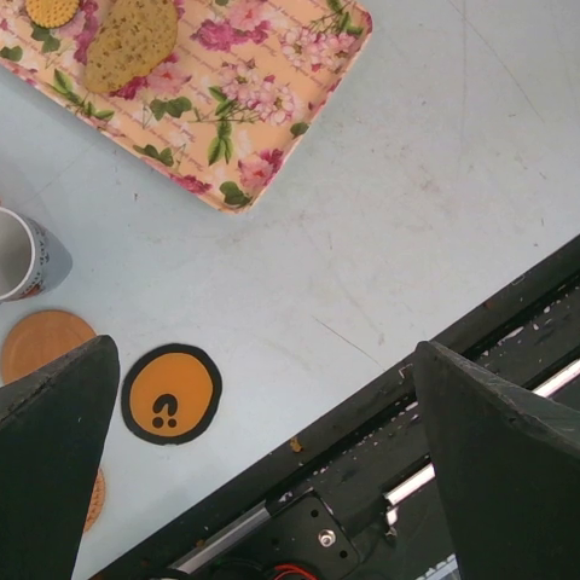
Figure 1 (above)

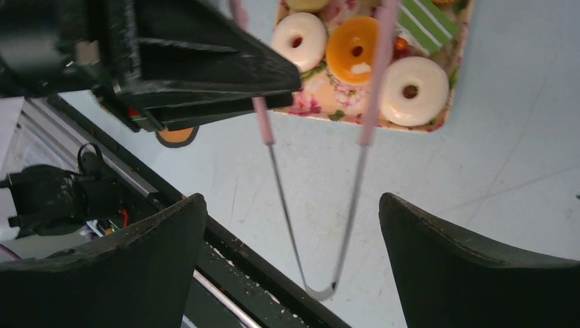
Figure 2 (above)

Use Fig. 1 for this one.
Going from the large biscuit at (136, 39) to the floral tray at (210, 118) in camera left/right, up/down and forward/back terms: 62 mm right, 62 mm down and 16 mm forward.
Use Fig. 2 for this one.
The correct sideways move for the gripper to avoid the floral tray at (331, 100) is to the left.
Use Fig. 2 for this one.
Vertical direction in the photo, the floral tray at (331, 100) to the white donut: up.
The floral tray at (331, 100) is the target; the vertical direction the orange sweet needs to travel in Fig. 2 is down.
